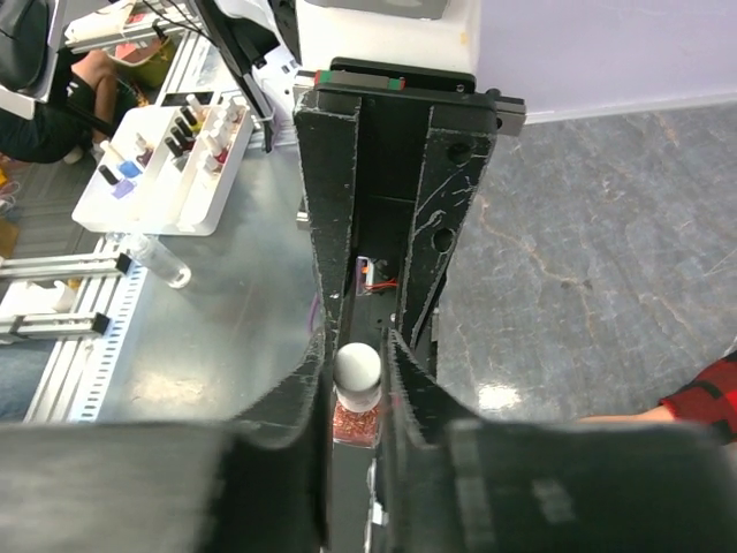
Compute the depth of point (646, 92) in camera coordinates. Measure in centimetres.
66.9

Assess if point (115, 260) is at a larger distance from the camera than point (605, 36).
Yes.

From where this photo was taken, how far away is point (156, 333)? Measure in centimetres.
67.4

Please give distance of point (275, 225) from point (115, 260). Measure in centimetres.
27.1

From the camera's point of view, is point (404, 115) or point (127, 402) farther away?
point (127, 402)

What is the distance between the camera and point (275, 225)? Measure in centimetres.
71.7

